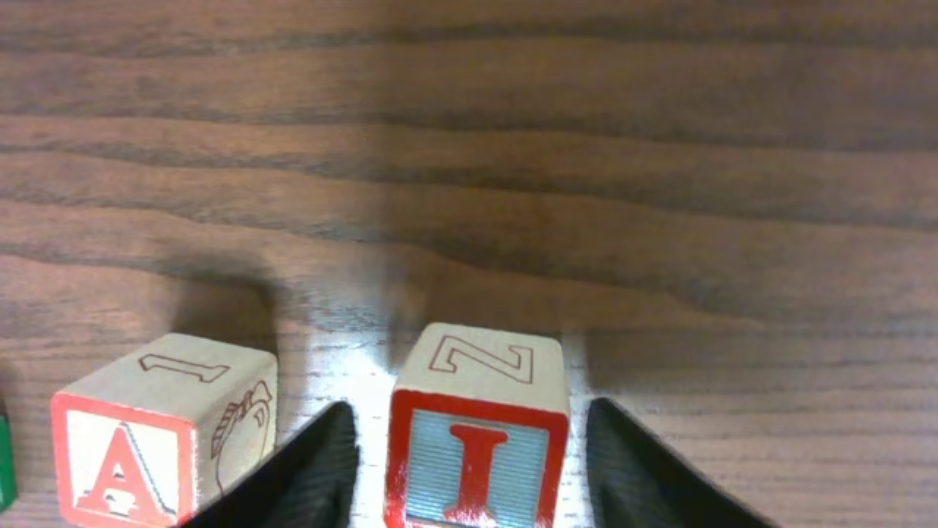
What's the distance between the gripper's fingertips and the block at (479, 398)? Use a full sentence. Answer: Distance from the claw tips to the block at (479, 398) is estimated at 0.022 m.
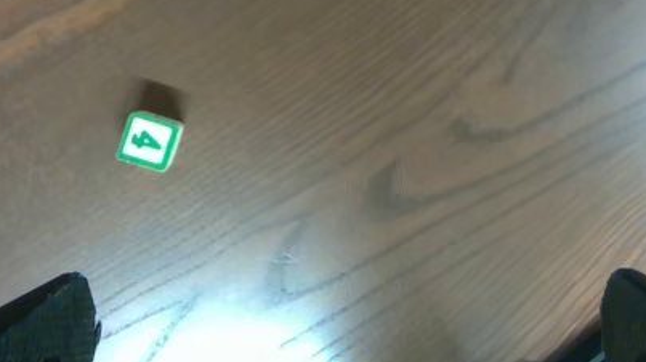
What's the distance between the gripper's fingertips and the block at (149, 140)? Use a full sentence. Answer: Distance from the claw tips to the block at (149, 140) is estimated at 0.241 m.
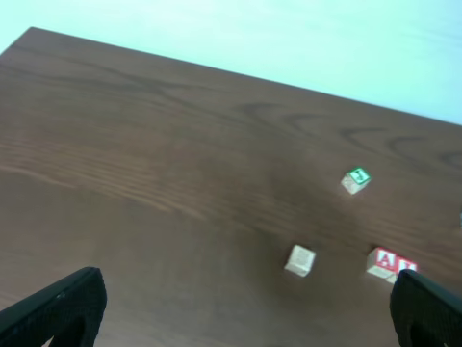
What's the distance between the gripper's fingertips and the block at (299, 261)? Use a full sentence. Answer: Distance from the claw tips to the block at (299, 261) is estimated at 0.358 m.
